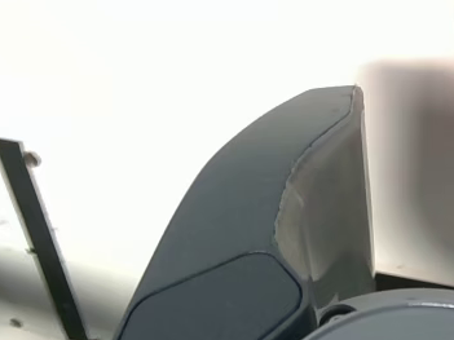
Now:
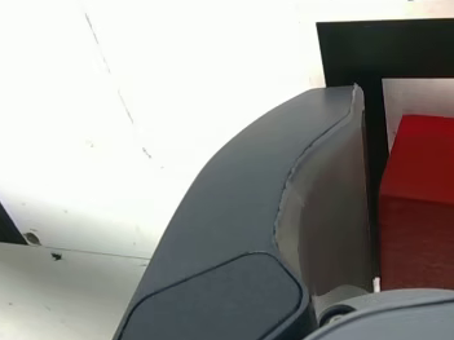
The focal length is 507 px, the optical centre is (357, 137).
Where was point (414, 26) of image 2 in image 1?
[400, 280]
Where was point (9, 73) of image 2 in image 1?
[121, 244]
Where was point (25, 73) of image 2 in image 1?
[132, 247]
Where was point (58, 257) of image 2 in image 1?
out of view
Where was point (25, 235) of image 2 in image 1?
out of view
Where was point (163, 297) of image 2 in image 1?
on the gripper
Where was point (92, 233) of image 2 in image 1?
out of view
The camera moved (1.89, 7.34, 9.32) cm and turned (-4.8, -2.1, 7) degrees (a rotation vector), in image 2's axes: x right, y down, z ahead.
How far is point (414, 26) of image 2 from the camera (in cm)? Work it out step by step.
Same point in image 1: (400, 280)
Lens distortion: small
Without the rotation = (400, 280) rotated by (4.8, 2.1, -7) degrees = (432, 228)
Parallax in y = 228 - 26 = 202 px
Pixels from centre = 228 - 137 = 91 px
Depth = (focal length · move down - pixels from centre · move ahead) / parallax = (507 · 7.34 - 91 · 9.32) / 202 = (3721.38 - 848.12) / 202 = 2873.26 / 202 = 14.2 cm
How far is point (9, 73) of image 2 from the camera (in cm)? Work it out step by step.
Same point in image 1: (121, 244)
Lens distortion: small
Without the rotation = (121, 244) rotated by (4.8, 2.1, -7) degrees = (158, 225)
Parallax in y = 225 - 73 = 152 px
Pixels from centre = 225 - 137 = 88 px
Depth = (focal length · move down - pixels from centre · move ahead) / parallax = (507 · 7.34 - 88 · 9.32) / 152 = (3721.38 - 820.16) / 152 = 2901.22 / 152 = 19.1 cm
